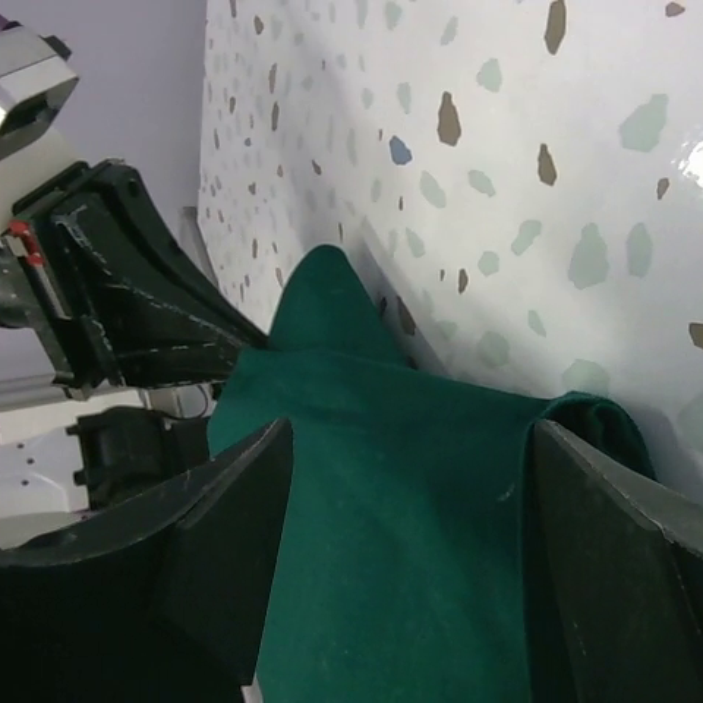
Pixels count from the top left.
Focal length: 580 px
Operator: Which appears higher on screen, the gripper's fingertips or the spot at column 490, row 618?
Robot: The gripper's fingertips are higher in the image.
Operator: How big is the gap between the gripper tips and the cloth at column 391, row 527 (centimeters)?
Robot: I estimate 3.9 centimeters.
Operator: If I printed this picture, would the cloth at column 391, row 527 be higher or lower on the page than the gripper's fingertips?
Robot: In the picture, the cloth at column 391, row 527 appears lower than the gripper's fingertips.
